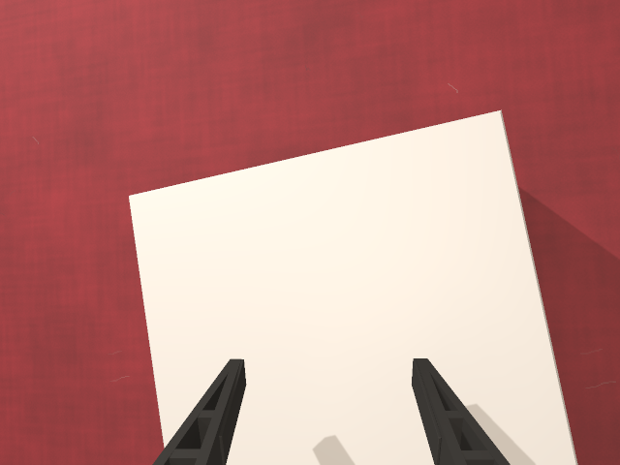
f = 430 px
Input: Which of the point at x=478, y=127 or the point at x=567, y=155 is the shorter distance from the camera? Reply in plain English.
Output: It looks like the point at x=478, y=127 is nearer.
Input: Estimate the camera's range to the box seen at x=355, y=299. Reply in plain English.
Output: It's 17.5 cm away.
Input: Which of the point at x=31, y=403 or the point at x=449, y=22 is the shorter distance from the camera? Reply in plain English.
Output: Going with the point at x=449, y=22.
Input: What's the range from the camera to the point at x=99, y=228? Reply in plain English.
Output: Approximately 28.8 cm.
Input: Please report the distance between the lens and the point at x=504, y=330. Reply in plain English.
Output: It's 16.3 cm away.
